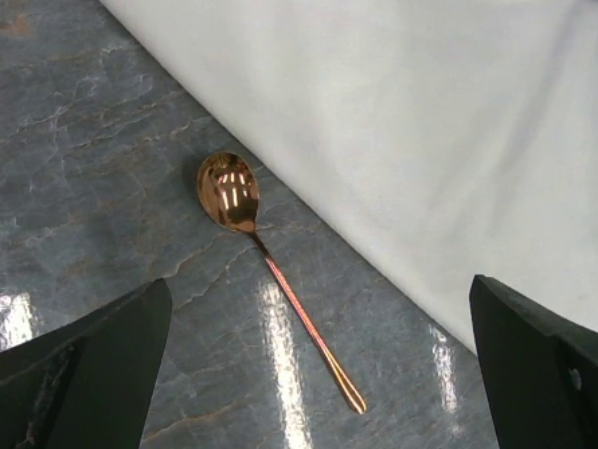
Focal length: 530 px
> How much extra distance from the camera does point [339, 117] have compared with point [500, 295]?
About 26.3 cm further away.
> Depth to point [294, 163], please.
Maybe 37.2 cm.
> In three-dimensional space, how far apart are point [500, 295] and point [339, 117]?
Around 28.0 cm.
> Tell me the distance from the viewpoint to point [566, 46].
Around 47.3 cm.
